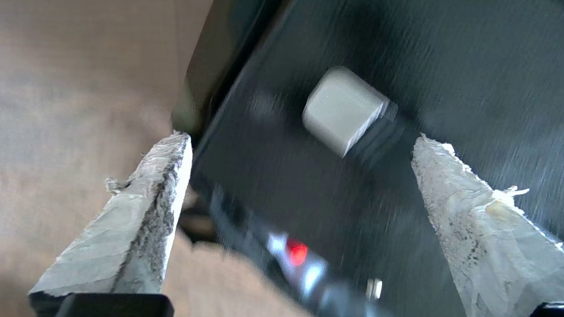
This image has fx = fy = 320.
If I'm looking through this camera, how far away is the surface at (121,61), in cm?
33.0 cm or so.
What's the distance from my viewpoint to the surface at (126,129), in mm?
Estimated at 361 mm.
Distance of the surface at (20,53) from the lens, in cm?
Close to 35.3 cm.
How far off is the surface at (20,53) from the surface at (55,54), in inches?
1.9 in
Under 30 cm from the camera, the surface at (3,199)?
No.
